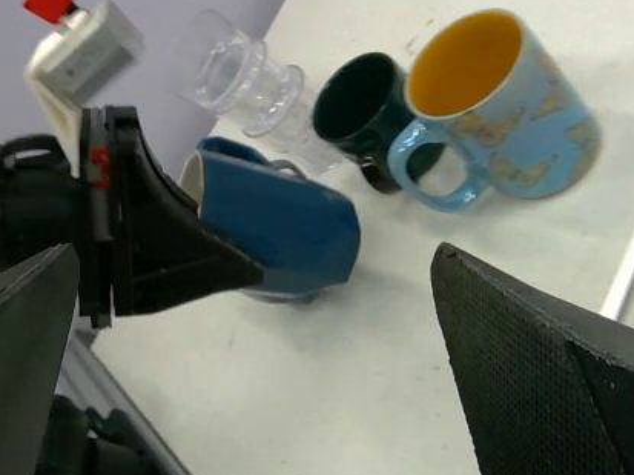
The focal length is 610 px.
<question>Quick one: depth of the dark blue mug at 280,217, in inches? Reply in plain English.</question>
<answer>It's 13.8 inches away.</answer>
<question>Tell me the width of the light blue mug at 511,114 in the real world. Measure in inches. Reply in plain English.</question>
<answer>My estimate is 4.8 inches.</answer>
<question>I'd like the distance from the camera to the light blue mug at 511,114. Measure in inches. Reply in plain English.</question>
<answer>The depth is 14.3 inches.</answer>
